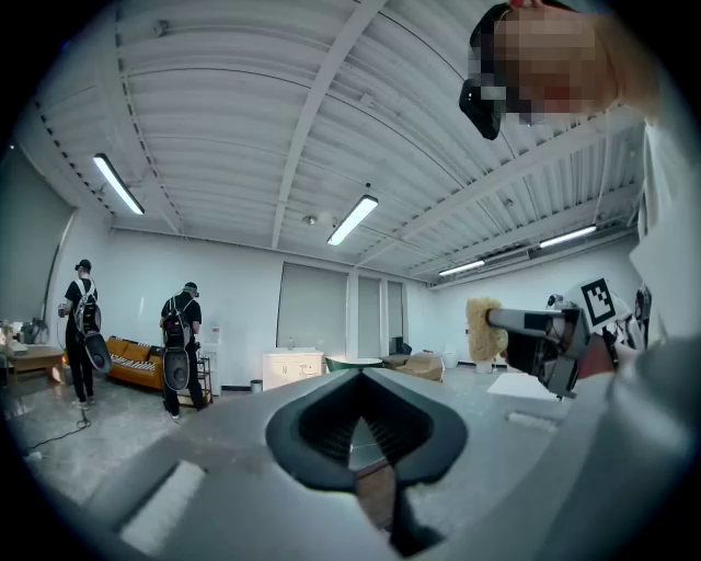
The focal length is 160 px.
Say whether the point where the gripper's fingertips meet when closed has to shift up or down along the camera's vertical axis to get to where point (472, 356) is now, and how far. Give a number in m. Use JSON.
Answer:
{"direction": "down", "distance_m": 0.050}

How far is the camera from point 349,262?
12.079 feet

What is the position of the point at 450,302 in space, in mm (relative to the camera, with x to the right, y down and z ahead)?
(2904, 546, 4565)

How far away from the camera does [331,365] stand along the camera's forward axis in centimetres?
277.0

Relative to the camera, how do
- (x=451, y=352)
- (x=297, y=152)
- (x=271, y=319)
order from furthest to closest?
1. (x=451, y=352)
2. (x=271, y=319)
3. (x=297, y=152)

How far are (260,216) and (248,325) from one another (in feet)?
6.251

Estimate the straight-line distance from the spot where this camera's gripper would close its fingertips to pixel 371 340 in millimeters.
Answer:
4033

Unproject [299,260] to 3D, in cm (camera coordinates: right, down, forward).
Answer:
(-116.0, -52.3, 339.0)

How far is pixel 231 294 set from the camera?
2.597 meters

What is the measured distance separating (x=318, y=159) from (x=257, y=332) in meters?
2.864

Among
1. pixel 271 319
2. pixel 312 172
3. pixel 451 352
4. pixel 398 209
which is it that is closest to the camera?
pixel 312 172

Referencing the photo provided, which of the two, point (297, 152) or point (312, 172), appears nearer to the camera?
point (297, 152)

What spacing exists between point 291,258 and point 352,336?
2142mm

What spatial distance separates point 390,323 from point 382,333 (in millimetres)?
363

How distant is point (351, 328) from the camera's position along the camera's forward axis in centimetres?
360.5

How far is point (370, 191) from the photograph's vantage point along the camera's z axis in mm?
1878

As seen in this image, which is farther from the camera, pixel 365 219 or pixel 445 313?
pixel 445 313

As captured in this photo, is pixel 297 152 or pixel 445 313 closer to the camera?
pixel 297 152

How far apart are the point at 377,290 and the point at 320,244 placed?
1.920 m

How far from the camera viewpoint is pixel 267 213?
223.9cm

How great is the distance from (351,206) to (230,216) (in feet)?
6.410

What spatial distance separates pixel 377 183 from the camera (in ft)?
5.744

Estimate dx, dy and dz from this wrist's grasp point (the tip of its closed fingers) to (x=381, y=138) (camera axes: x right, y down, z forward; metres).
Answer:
(0.240, -1.382, 1.092)

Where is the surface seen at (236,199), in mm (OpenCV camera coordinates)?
(-1651, -1189, 1875)

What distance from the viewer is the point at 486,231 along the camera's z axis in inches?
97.24

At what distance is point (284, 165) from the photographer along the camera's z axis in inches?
57.91

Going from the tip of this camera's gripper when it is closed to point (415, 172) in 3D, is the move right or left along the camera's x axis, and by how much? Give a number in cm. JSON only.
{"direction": "right", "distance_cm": 66.7}
